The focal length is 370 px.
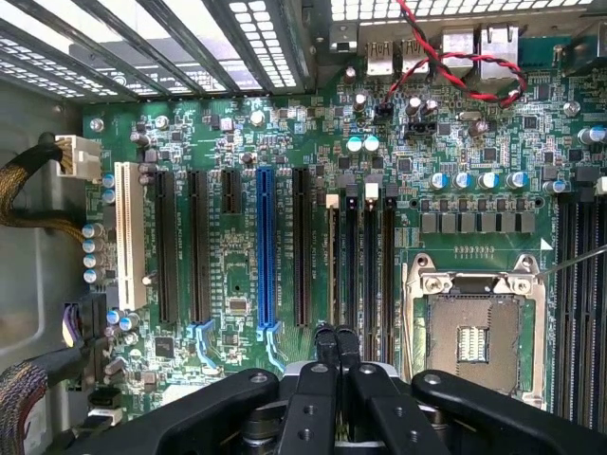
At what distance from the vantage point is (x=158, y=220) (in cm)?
21.7

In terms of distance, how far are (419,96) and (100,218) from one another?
0.666 ft

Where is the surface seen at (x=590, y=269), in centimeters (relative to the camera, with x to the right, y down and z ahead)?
(15.3, 2.0, 19.6)

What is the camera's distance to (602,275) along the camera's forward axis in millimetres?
196

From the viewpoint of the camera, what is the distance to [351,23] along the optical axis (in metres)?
0.173

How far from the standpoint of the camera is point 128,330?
23.2 centimetres

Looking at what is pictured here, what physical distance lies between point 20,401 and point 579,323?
0.899ft

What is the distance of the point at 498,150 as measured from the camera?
203 mm

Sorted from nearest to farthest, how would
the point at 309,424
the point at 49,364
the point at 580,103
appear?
the point at 309,424
the point at 49,364
the point at 580,103

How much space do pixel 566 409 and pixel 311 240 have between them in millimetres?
169

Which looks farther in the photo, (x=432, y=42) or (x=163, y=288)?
(x=163, y=288)

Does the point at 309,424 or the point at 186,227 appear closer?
the point at 309,424

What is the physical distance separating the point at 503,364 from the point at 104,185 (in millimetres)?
251

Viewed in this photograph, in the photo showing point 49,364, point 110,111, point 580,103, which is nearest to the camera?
point 49,364

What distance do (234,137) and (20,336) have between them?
0.156 metres

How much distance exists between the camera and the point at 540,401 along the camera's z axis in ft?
0.674

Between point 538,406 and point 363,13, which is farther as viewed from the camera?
point 538,406

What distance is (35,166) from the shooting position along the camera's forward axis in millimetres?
169

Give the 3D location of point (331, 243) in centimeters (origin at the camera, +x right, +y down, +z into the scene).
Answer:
(1.6, 0.6, 21.1)

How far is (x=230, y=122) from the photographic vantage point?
0.216 m

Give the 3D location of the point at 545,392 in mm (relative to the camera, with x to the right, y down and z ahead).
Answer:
(135, 90, 206)

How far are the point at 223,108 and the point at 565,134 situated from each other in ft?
0.625

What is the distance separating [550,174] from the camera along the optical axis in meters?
0.199
